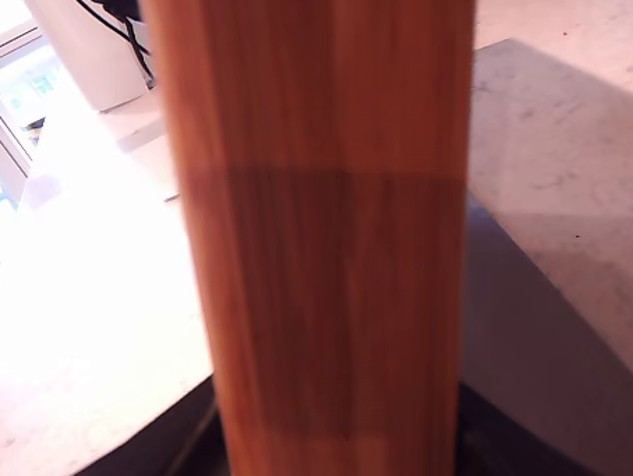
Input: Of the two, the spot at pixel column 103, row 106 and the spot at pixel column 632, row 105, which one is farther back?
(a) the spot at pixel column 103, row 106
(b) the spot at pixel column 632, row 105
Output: a
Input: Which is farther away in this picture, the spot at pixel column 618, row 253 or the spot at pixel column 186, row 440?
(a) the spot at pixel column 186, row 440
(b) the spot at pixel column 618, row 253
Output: b
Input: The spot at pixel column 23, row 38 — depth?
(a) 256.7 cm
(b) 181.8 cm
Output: a
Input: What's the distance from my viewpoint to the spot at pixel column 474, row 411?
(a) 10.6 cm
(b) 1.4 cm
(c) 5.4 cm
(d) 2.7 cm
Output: a
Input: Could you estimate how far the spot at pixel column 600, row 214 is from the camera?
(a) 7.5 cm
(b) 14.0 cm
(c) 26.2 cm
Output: c
